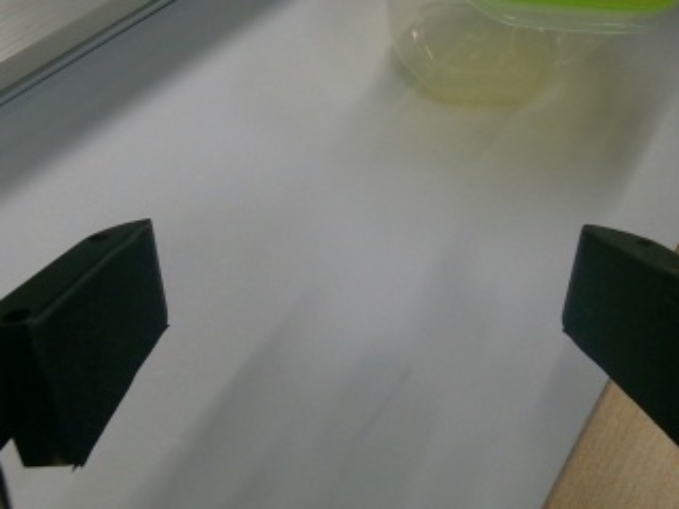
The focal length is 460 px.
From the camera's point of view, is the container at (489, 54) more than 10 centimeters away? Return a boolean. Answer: True
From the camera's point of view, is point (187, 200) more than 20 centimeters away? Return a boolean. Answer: False
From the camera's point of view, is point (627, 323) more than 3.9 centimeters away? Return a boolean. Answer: True
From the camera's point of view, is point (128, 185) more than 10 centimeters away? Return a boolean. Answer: True
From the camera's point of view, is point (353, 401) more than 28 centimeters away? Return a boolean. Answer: False
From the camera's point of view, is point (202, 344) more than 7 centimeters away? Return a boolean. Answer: True
